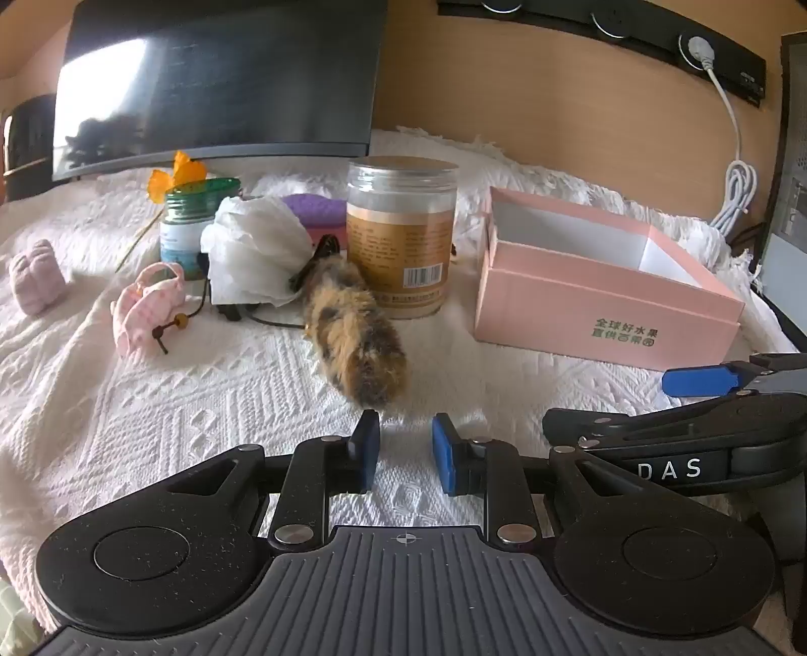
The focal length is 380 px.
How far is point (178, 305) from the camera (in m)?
0.22
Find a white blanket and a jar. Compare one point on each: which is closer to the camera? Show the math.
White blanket: pixel (202, 394), depth ≈ 17.7 cm
Jar: pixel (401, 237), depth ≈ 22.7 cm
Depths: 17.7 < 22.7
Answer: white blanket
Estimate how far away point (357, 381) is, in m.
0.16
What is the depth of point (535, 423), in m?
0.18
